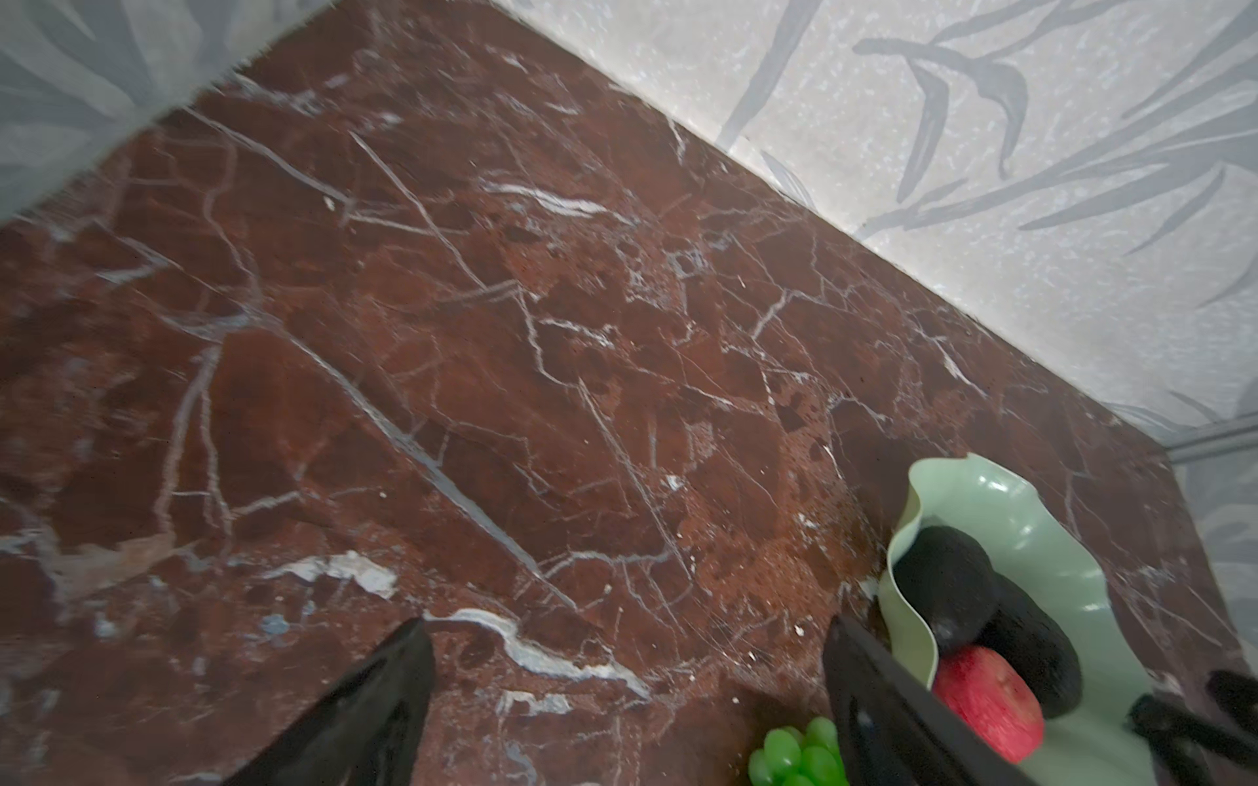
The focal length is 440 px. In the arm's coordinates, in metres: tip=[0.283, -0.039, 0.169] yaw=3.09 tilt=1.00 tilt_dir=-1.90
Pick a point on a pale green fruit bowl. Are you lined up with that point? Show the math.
Pale green fruit bowl: at (967, 492)
Where the gripper would land if lowered straight down: (497, 643)
Gap right in the picture ≈ 0.340 m
Gap up in the picture ≈ 0.095 m
Picture right, in the arm's axes = (cos(yaw), sin(yaw)) = (cos(3.09), sin(3.09)) = (-0.999, 0.052)
Picture up, in the arm's axes = (-sin(yaw), cos(yaw)) = (-0.052, -0.999)
Move = gap right · picture right + gap up · picture up = 0.340 · (-0.999, 0.052) + 0.095 · (-0.052, -0.999) = (-0.345, -0.077) m
Target = tip + move = (0.283, -0.039) + (-0.345, -0.077) = (-0.062, -0.116) m
Distance to move = √((-0.345)² + (-0.077)²) = 0.353 m
Lined up (within 0.02 m)? 0.353 ≥ 0.02, so no
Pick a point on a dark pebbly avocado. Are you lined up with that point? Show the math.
Dark pebbly avocado: at (1024, 634)
Where the gripper would land if lowered straight down: (497, 643)
Gap right in the picture ≈ 0.346 m
Gap up in the picture ≈ 0.002 m
Picture right, in the arm's axes = (cos(yaw), sin(yaw)) = (cos(3.09), sin(3.09)) = (-0.999, 0.052)
Picture up, in the arm's axes = (-sin(yaw), cos(yaw)) = (-0.052, -0.999)
Move = gap right · picture right + gap up · picture up = 0.346 · (-0.999, 0.052) + 0.002 · (-0.052, -0.999) = (-0.346, 0.016) m
Target = tip + move = (0.283, -0.039) + (-0.346, 0.016) = (-0.063, -0.023) m
Distance to move = √((-0.346)² + 0.016²) = 0.346 m
Lined up (within 0.02 m)? 0.346 ≥ 0.02, so no
